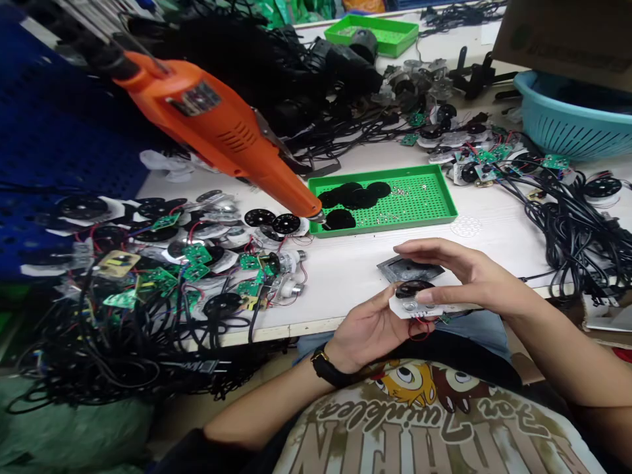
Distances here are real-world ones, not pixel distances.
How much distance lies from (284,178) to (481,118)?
1.639 ft

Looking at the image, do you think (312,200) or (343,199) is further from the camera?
(343,199)

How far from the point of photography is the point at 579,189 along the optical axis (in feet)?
0.821

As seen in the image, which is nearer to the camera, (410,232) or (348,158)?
(410,232)

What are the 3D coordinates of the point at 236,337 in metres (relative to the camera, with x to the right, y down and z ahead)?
(-0.108, 0.195, 0.368)

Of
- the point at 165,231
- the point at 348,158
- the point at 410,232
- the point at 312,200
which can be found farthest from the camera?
the point at 348,158

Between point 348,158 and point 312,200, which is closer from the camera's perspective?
point 312,200

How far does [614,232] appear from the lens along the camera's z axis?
173 millimetres

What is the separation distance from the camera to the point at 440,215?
32.3cm

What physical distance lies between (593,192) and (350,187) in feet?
1.396

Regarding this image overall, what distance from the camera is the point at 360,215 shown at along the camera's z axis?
0.379m

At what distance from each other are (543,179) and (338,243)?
1.326ft

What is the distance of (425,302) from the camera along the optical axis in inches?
6.54

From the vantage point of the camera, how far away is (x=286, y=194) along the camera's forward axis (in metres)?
0.212

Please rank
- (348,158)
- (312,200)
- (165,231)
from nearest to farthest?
(312,200) < (165,231) < (348,158)

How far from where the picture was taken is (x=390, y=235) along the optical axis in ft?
1.143

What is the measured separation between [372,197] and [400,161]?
14.1cm

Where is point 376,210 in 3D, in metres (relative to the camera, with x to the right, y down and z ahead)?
(0.105, -0.064, 0.371)

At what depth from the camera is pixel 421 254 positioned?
0.761ft

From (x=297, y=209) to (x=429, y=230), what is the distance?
0.224 m

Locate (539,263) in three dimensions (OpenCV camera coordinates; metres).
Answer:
(0.334, 0.055, 0.235)

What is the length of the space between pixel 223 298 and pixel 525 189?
21.61 inches

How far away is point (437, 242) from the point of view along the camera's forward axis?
7.30 inches
